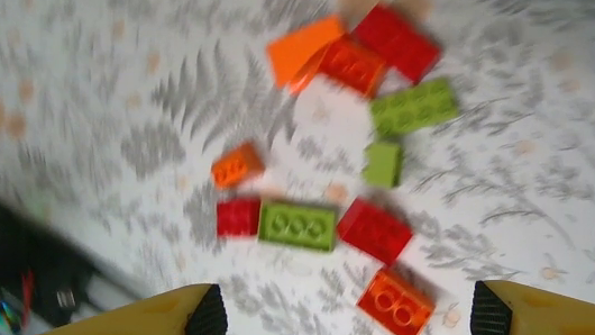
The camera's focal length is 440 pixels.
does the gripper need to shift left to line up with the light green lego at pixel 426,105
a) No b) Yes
a) No
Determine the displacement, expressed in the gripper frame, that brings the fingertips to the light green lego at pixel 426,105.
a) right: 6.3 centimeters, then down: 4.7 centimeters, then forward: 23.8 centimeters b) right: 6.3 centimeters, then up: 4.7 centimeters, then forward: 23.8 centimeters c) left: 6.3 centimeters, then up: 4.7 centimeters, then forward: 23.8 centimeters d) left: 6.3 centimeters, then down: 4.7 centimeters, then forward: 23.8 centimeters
a) right: 6.3 centimeters, then down: 4.7 centimeters, then forward: 23.8 centimeters
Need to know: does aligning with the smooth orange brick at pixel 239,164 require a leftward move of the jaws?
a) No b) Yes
b) Yes
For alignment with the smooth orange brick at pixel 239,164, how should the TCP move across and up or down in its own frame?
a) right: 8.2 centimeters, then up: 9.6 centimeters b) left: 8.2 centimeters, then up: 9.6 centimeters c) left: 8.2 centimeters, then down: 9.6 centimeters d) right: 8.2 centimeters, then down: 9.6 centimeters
c) left: 8.2 centimeters, then down: 9.6 centimeters
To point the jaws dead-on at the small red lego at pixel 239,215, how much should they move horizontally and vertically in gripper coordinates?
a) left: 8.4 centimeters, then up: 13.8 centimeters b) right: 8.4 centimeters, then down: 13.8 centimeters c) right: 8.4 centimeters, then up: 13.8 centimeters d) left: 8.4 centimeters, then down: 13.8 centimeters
d) left: 8.4 centimeters, then down: 13.8 centimeters
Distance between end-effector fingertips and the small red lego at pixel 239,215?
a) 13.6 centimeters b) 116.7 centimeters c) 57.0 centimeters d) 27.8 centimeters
d) 27.8 centimeters
